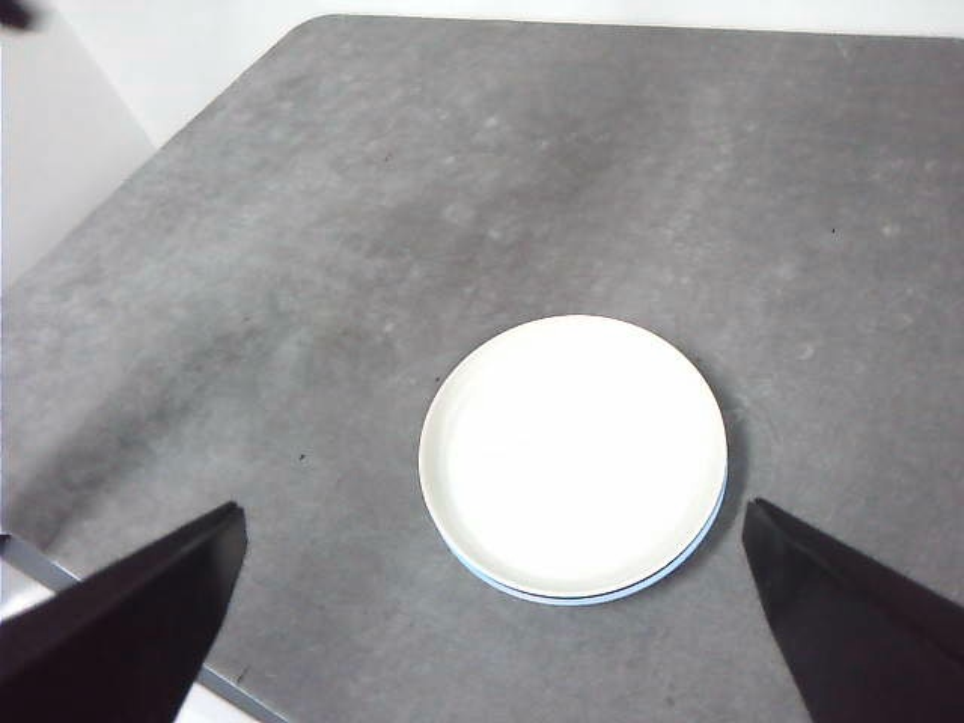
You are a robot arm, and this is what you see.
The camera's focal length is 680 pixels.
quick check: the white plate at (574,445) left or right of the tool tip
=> right
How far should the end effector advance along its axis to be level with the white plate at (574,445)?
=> about 12.7 inches
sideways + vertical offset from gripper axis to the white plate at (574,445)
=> right 2.2 inches, then down 6.3 inches
